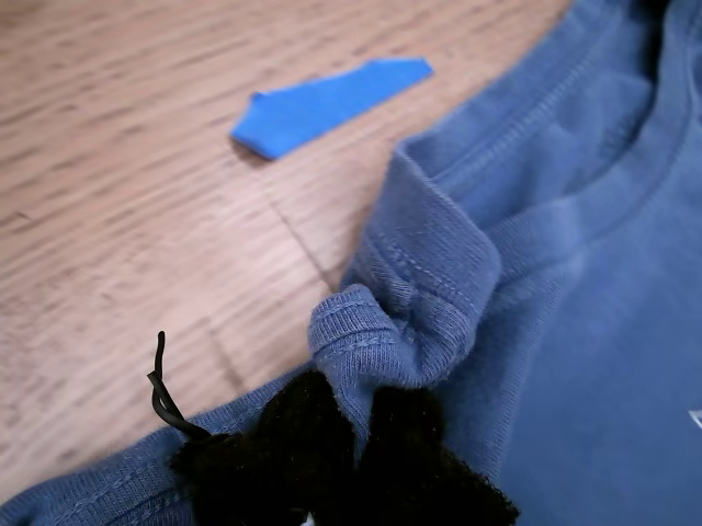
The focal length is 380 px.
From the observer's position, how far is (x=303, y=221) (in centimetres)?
10.4

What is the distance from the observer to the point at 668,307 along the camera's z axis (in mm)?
117

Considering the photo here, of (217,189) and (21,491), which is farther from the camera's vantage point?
(217,189)

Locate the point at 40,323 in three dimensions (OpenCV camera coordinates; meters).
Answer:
(-0.070, 0.014, 0.084)

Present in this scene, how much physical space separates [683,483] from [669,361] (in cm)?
3.3

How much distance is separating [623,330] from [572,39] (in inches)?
4.17

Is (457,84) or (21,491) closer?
(21,491)

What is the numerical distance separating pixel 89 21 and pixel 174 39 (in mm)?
25

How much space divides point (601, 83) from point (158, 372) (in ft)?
0.550

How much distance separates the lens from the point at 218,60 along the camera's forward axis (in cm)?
11.5

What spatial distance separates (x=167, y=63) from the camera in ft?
0.366

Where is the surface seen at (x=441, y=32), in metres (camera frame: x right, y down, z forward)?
(0.032, -0.081, 0.135)

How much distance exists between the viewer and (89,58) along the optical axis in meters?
0.108

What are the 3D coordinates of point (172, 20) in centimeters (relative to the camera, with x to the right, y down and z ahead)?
(-5.5, -7.4, 11.7)

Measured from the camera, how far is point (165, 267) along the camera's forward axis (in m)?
0.093

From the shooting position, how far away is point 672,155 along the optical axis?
0.424 ft

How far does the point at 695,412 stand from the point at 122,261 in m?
0.163

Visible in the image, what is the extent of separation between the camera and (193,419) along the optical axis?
0.273 ft

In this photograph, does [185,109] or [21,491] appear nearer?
[21,491]

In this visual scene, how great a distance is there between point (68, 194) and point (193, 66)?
0.167 ft

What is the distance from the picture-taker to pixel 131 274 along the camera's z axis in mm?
91
